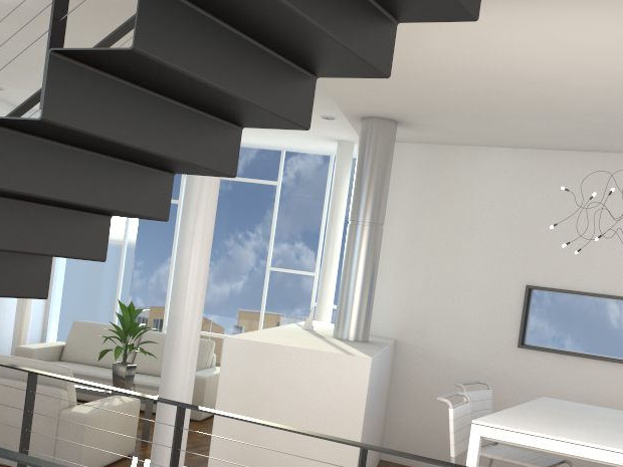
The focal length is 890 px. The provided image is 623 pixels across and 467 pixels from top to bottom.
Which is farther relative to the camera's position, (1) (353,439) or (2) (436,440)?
(2) (436,440)

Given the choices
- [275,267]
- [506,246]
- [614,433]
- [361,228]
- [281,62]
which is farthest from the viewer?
[275,267]

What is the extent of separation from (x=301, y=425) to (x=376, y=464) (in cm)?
158

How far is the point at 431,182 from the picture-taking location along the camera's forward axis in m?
6.16

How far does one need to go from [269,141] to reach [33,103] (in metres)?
5.19

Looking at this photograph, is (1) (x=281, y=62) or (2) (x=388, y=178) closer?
(1) (x=281, y=62)

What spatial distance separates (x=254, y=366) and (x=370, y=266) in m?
1.27

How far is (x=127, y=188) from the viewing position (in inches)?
111

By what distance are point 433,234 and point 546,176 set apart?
82cm

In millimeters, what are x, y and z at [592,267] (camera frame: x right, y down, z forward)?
(1747, 218, 5659)

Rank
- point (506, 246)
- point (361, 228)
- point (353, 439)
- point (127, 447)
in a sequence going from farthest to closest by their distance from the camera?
point (506, 246)
point (361, 228)
point (127, 447)
point (353, 439)

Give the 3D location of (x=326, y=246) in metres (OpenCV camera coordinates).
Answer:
(0.13, 0.12, 7.85)

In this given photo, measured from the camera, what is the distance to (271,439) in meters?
4.38

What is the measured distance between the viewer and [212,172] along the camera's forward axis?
111 inches

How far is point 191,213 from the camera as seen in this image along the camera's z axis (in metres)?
3.79

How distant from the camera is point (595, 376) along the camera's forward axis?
558cm

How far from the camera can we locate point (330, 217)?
786cm

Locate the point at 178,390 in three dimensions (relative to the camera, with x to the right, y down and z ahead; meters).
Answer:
(-0.57, 0.67, 3.75)

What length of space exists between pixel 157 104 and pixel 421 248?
3.85 metres

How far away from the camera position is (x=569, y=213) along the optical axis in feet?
18.9

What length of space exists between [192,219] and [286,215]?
17.1ft

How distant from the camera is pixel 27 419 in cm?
332

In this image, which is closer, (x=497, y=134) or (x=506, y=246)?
(x=497, y=134)
